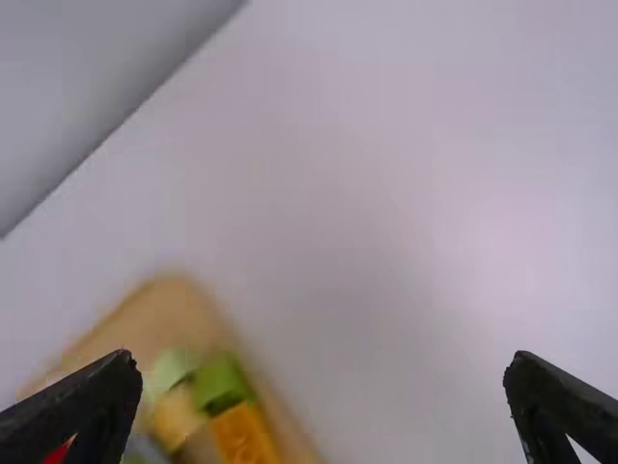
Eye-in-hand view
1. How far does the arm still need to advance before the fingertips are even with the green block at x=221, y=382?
11.8 cm
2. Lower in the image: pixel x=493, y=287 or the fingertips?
The fingertips
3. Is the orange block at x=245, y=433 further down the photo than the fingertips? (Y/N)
Y
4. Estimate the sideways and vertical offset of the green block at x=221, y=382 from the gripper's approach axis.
Left by 6.6 cm; down by 13.2 cm
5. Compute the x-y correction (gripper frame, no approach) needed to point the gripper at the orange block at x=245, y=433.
Left by 4.9 cm; down by 15.8 cm
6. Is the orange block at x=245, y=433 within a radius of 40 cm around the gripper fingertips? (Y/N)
Y
